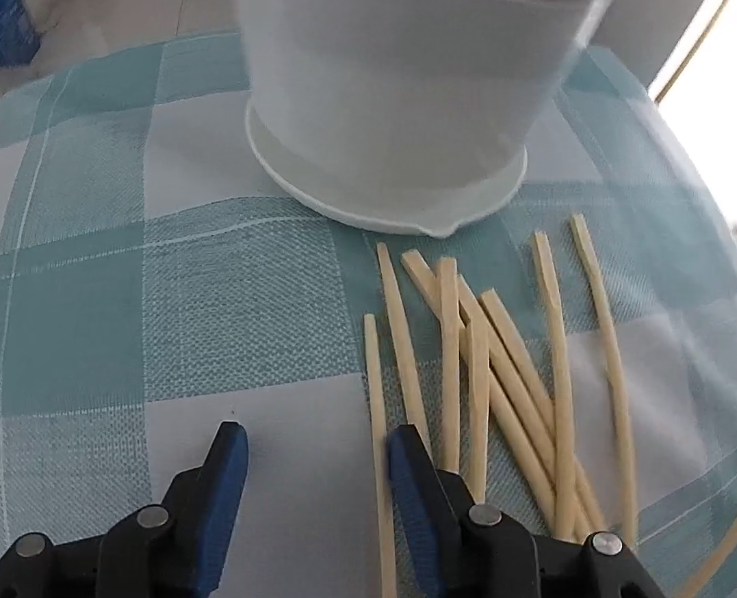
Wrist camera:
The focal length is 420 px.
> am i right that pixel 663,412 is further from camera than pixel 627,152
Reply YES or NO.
NO.
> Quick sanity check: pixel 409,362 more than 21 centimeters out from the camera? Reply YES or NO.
NO.
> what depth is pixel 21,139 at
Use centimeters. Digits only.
15.5
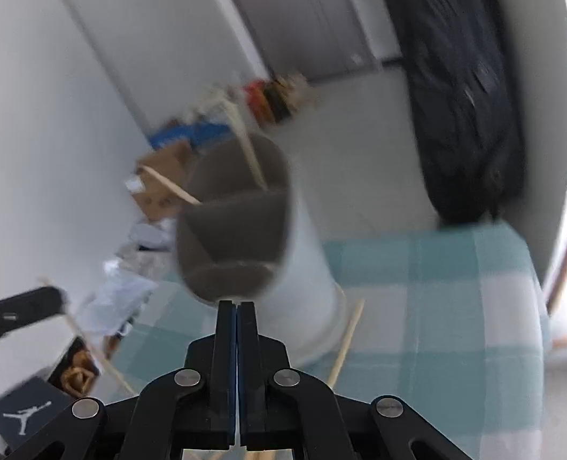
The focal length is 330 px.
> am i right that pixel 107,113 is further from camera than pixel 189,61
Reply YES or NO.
NO.
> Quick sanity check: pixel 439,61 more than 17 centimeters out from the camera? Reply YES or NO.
YES.
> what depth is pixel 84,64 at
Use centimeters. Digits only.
104.0
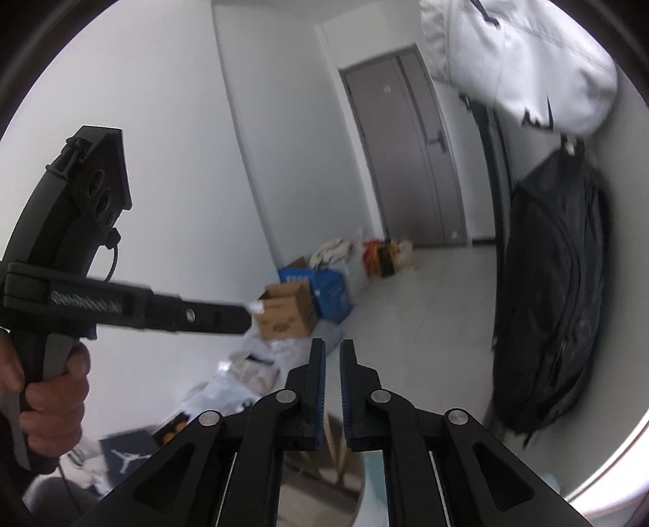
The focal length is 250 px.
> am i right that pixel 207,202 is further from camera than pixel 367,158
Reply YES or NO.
NO.
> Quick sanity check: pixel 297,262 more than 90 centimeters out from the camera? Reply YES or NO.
YES.
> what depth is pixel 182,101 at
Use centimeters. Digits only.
82.2
